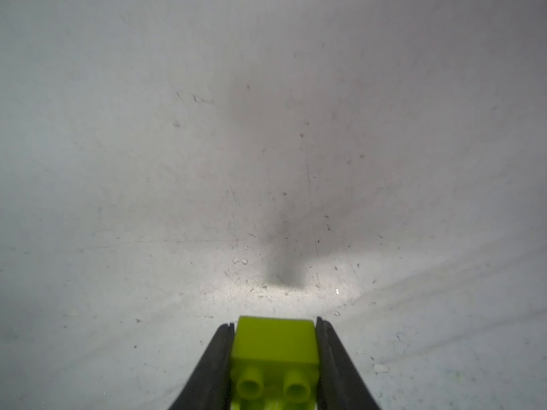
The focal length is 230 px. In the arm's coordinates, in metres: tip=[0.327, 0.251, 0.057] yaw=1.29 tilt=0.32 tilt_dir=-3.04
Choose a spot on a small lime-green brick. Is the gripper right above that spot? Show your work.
Small lime-green brick: pixel (274, 344)
Where the gripper would land: (275, 336)
Error right in the image ~ 0.002 m
Error up in the image ~ 0.008 m (measured parallel to the ground, though from here the point appears below the landing spot)
Image right, in the arm's axes = (cos(yaw), sin(yaw)) = (cos(1.29), sin(1.29)) = (0.277, 0.961)
Image up, in the arm's axes = (-sin(yaw), cos(yaw)) = (-0.961, 0.277)
Move = error right * image right + error up * image up = 0.002 * (0.277, 0.961) + 0.008 * (-0.961, 0.277) = (-0.007, 0.004) m
Goal = tip + move = (0.327, 0.251) + (-0.007, 0.004) = (0.320, 0.255) m
Distance to move = sqrt((-0.007)**2 + 0.004**2) = 0.008 m
Lined up (within 0.02 m)? 0.008 < 0.02, so yes
